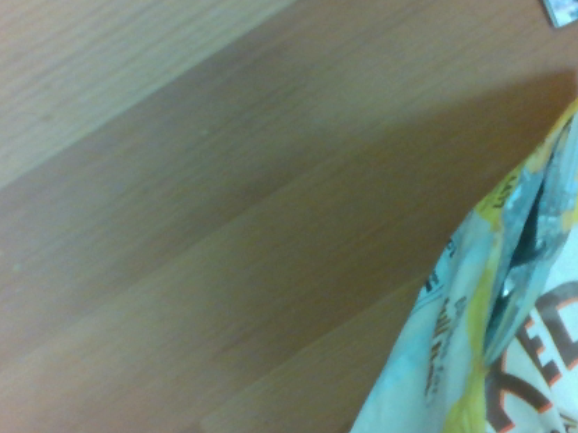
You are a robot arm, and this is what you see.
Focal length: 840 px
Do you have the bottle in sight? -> no
